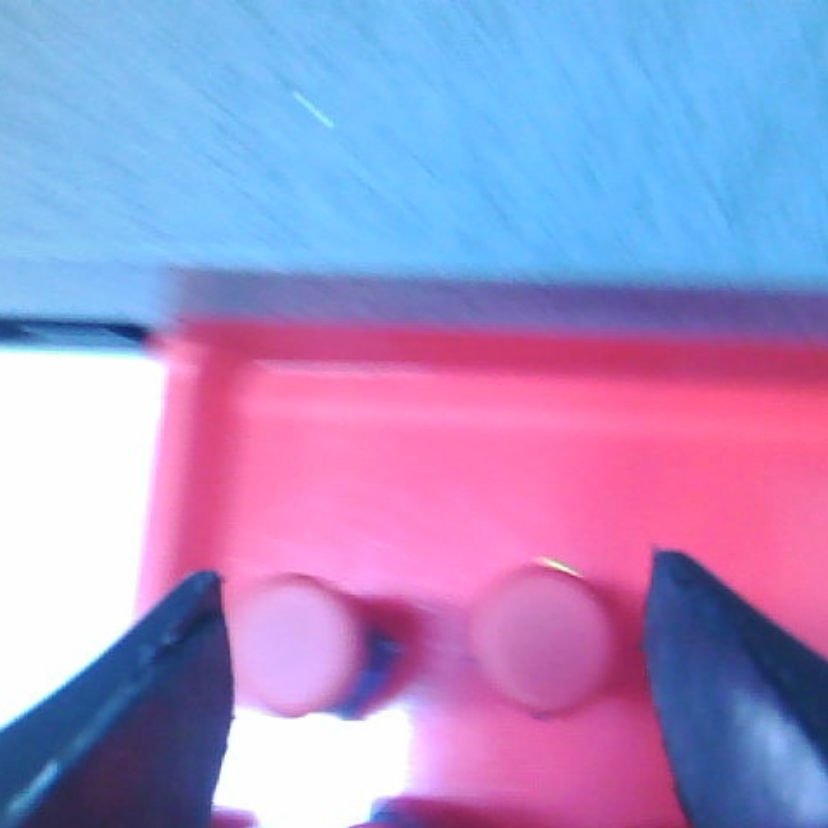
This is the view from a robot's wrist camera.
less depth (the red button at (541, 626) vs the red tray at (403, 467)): red button
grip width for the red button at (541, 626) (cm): 3.6
